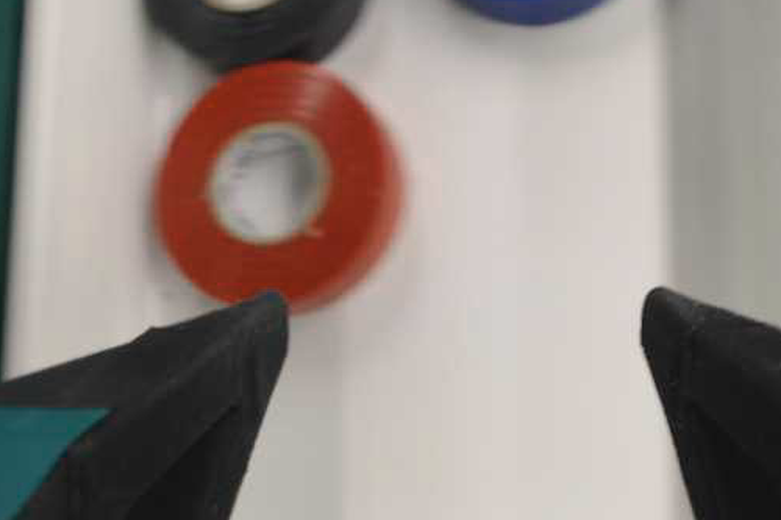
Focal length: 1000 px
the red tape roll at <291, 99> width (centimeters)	7.0
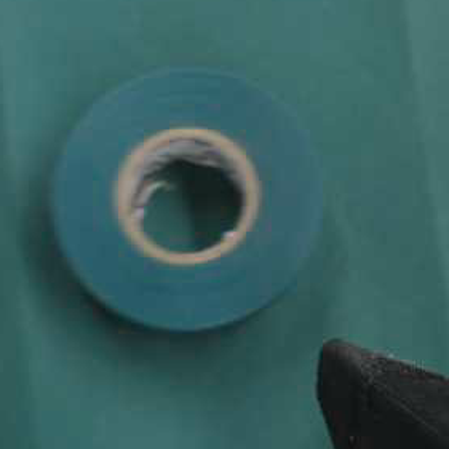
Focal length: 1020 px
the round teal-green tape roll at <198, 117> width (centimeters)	7.0
